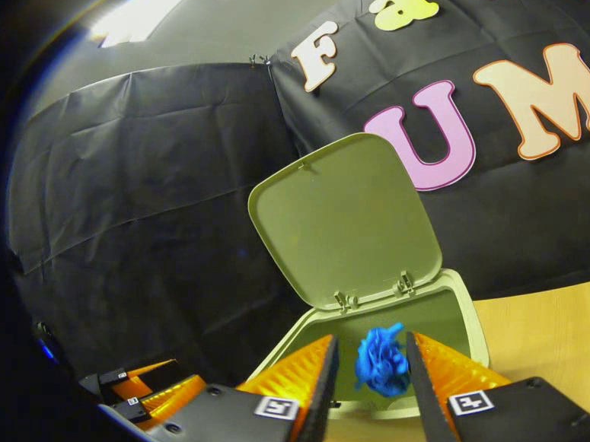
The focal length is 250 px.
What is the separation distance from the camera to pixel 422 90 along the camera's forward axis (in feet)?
1.772

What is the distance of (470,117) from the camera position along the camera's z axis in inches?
17.98

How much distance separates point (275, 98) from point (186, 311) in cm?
115.6

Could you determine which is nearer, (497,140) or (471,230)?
(497,140)

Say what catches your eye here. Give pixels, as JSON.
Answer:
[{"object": "garbage bin", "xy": [451, 310]}, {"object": "blue crumpled paper", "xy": [382, 361]}, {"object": "lid", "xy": [346, 222]}]

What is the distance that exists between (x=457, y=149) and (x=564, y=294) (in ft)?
1.539

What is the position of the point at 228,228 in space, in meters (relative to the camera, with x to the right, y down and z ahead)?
(-0.268, 0.028, 0.973)

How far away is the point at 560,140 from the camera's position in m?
0.281

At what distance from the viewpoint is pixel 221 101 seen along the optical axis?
3.357 feet

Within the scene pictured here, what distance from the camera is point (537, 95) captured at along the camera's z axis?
0.292 metres

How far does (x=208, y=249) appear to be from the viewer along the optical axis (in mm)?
957

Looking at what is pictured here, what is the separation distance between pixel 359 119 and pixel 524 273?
730 mm

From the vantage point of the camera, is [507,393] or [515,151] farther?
[515,151]

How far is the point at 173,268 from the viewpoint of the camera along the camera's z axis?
92.2 centimetres

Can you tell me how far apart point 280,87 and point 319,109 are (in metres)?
0.350

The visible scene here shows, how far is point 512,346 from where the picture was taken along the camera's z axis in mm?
242

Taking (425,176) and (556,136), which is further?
(425,176)

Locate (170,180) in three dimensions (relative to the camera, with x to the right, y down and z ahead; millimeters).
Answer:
(-511, -189, 911)
